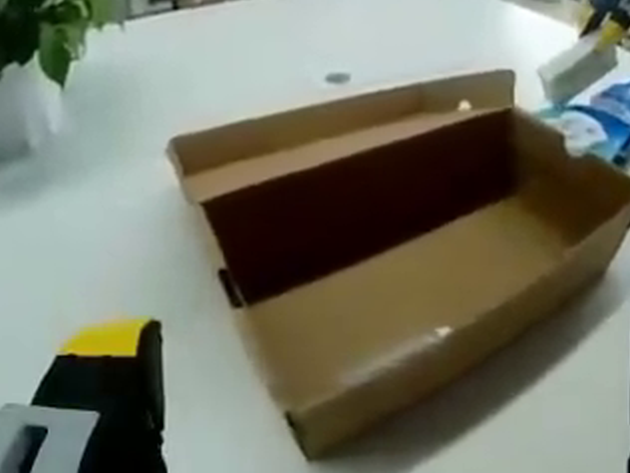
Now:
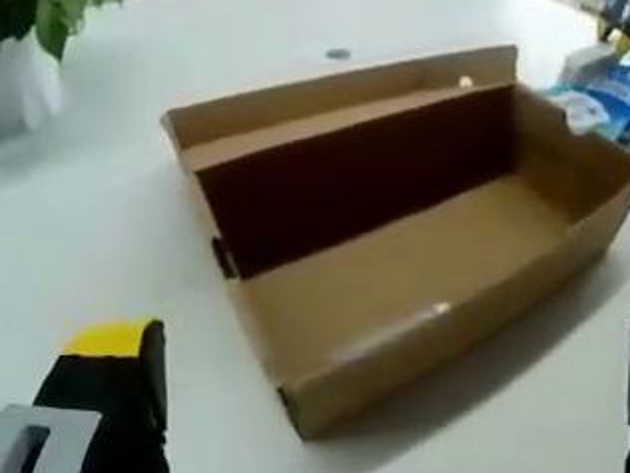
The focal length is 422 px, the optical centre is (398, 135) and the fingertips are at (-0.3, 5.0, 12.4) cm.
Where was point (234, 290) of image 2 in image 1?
[240, 318]
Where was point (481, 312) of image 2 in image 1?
[480, 335]
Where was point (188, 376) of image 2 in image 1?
[194, 398]
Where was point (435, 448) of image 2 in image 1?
[438, 466]
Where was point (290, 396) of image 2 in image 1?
[296, 420]
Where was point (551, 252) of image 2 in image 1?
[549, 275]
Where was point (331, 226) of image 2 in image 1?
[334, 252]
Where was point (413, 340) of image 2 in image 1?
[414, 364]
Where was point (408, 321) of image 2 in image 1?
[411, 345]
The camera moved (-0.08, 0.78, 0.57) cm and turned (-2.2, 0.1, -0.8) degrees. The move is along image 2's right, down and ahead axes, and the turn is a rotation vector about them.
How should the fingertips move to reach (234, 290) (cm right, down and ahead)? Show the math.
Match in image 1: (240, 318)
Lens distortion: too large to triangulate
Depth by eye ≈ 17.8 cm
Right of the camera ≈ -7.7 cm
Down from the camera ≈ 7.2 cm
From the fingertips = (right, down, depth) - fingertips = (-7.7, 7.2, 17.8) - (-0.3, 5.0, 12.4) = (-7.4, 2.2, 5.4) cm
Between the fingers? no
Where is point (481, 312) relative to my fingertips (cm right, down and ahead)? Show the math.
Match in image 1: (480, 335)
Lens distortion: too large to triangulate
Depth by eye ≈ 20.8 cm
Right of the camera ≈ 4.4 cm
Down from the camera ≈ 9.4 cm
From the fingertips = (right, down, depth) - fingertips = (4.4, 9.4, 20.8) - (-0.3, 5.0, 12.4) = (4.7, 4.4, 8.4) cm
Between the fingers? no
